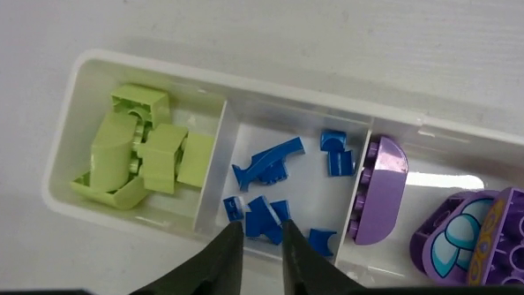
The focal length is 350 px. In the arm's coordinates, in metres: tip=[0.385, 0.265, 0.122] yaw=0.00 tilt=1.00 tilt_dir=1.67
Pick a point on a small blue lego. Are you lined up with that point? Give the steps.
Small blue lego: at (332, 139)
Where the gripper would land, going straight down: (289, 226)
Gap right in the image ~ 0.031 m
Gap up in the image ~ 0.053 m
Image right, in the arm's axes = (cos(yaw), sin(yaw)) = (cos(0.00), sin(0.00)) = (1.000, 0.000)
Image up, in the arm's axes = (-sin(yaw), cos(yaw)) = (0.000, 1.000)
Move = gap right * image right + gap up * image up = 0.031 * (1.000, 0.000) + 0.053 * (0.000, 1.000) = (0.031, 0.053) m
Target = tip + move = (0.385, 0.265) + (0.031, 0.053) = (0.416, 0.318) m
Length of the move = sqrt(0.031**2 + 0.053**2) = 0.061 m
Lined up (within 0.02 m)? 0.061 >= 0.02, so no
